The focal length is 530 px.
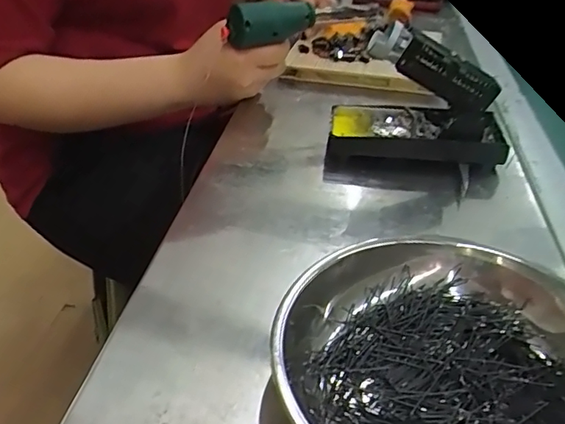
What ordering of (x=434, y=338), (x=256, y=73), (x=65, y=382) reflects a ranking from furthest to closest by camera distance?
(x=65, y=382)
(x=256, y=73)
(x=434, y=338)

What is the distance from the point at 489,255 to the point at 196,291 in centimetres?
46.1

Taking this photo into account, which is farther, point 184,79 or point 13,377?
point 13,377

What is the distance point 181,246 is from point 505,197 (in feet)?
1.315

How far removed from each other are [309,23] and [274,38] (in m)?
0.042

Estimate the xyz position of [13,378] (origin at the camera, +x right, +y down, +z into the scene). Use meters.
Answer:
(-0.694, 0.430, 1.372)

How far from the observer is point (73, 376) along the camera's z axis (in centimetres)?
130.0

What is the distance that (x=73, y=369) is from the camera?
4.264 feet

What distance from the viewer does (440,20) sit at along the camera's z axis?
1023 mm

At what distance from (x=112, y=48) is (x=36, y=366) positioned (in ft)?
3.171

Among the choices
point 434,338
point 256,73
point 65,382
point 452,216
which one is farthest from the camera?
point 65,382

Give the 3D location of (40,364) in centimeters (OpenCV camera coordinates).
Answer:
(-60.9, 38.5, 134.1)

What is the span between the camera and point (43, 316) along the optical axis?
1370mm

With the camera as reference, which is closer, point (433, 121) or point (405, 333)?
point (405, 333)

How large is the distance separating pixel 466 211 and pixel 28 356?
49.19 inches

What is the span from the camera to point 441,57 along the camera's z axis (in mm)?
477

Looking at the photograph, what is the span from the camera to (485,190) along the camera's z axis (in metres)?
0.489

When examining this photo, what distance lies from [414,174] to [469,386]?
25.6cm

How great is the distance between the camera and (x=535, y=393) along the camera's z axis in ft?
0.935

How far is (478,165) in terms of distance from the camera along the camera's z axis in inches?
19.76

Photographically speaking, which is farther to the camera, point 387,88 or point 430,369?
point 387,88

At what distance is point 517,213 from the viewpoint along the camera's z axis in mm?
457

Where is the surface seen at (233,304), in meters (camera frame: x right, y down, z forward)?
(-0.066, 0.125, 0.720)
